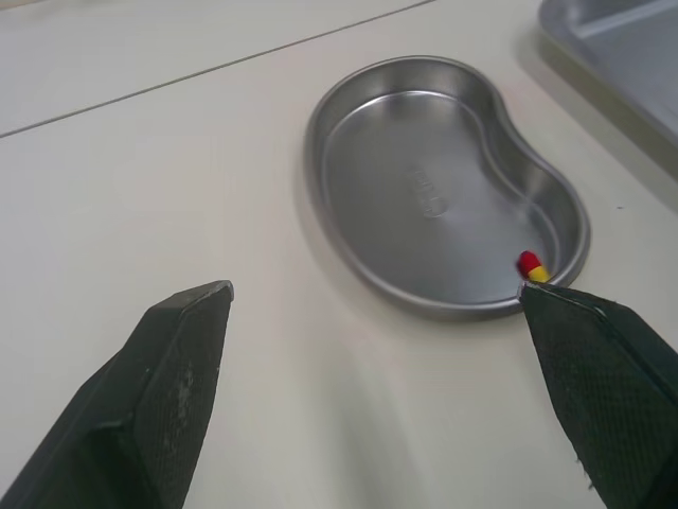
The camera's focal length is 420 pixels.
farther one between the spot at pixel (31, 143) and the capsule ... The spot at pixel (31, 143)
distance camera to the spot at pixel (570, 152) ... 22.7 cm
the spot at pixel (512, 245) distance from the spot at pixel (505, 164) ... 4.7 cm
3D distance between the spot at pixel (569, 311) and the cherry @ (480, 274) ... Not in frame
